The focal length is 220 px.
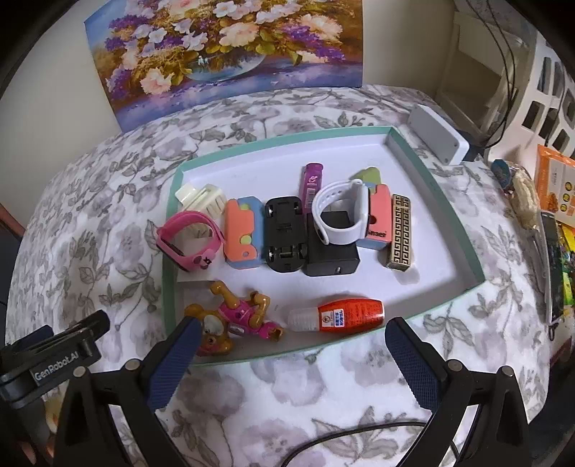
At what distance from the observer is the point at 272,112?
31.6 centimetres

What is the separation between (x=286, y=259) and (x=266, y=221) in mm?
42

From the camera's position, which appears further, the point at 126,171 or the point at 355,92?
the point at 355,92

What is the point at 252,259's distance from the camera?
0.603 feet

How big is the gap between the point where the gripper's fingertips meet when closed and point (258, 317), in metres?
0.042

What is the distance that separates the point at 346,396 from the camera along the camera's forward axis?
150 millimetres

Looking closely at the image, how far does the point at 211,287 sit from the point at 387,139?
28.8 cm

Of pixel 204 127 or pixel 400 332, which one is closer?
pixel 400 332

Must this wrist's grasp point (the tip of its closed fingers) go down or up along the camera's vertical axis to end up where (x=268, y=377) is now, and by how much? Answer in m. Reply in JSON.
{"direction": "down", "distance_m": 0.066}

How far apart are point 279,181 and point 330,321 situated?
163 mm

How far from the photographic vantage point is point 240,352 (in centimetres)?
17.0

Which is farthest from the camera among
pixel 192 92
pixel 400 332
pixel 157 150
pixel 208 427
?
pixel 192 92

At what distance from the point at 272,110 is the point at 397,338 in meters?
0.372

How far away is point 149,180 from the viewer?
0.906 feet

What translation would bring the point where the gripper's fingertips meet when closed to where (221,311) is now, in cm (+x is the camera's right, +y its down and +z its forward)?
(-5.5, 0.9, 3.2)

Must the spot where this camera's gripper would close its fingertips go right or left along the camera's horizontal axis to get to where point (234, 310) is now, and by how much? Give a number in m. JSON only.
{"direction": "left", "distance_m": 0.045}

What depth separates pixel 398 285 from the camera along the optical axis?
185mm

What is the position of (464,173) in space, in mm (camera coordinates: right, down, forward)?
(264, -121, 245)

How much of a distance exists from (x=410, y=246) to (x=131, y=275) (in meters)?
0.302

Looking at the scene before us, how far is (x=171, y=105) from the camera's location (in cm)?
35.8

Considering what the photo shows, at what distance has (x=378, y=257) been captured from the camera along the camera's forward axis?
0.647 feet

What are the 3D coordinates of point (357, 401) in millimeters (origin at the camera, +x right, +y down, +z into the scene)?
(54, 123, 147)

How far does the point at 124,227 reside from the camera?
0.243m

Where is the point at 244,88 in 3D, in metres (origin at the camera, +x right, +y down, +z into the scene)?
(-0.096, -0.339, 0.356)

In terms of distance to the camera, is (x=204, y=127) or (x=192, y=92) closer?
(x=204, y=127)

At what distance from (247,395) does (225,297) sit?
8.6cm

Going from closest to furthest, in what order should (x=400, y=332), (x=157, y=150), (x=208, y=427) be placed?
(x=400, y=332) → (x=208, y=427) → (x=157, y=150)
